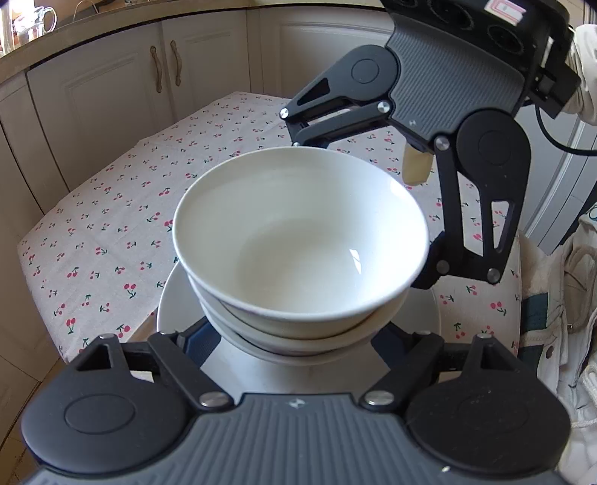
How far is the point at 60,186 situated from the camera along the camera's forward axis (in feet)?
1.563

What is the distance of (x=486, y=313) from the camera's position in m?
0.204

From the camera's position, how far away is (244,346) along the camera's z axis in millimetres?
103

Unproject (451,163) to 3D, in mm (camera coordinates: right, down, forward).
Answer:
(77, -40, 122)

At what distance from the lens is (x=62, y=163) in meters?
0.461

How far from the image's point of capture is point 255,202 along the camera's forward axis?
0.155 metres

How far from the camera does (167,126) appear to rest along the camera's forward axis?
2.372 feet

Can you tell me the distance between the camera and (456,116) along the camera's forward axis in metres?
0.117

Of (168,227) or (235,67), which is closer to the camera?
(168,227)

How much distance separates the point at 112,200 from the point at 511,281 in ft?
1.592

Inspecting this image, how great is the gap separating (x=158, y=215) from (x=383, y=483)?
0.321 metres

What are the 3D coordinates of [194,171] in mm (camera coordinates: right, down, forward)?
(-139, -96, 352)

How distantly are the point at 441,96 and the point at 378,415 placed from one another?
146mm

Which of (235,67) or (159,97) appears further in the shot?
(235,67)

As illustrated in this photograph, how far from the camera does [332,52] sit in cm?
74.6

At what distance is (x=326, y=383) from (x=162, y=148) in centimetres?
41.9

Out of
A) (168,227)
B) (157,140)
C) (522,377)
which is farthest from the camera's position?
(157,140)

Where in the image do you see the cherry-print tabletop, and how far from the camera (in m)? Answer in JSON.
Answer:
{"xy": [111, 230], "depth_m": 0.275}

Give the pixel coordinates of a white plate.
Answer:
(175, 302)
